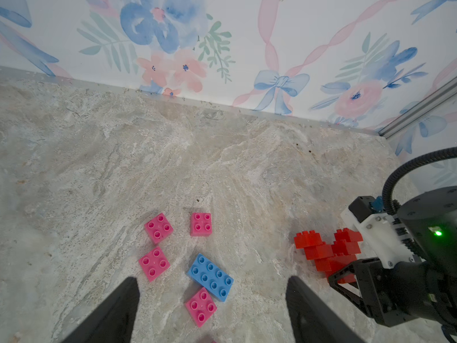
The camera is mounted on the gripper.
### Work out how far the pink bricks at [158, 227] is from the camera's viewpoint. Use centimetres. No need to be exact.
Around 29 centimetres

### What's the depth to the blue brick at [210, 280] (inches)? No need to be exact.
Around 11 inches

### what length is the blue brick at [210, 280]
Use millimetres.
Around 63 millimetres

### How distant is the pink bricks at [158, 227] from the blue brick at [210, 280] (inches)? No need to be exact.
Around 4 inches

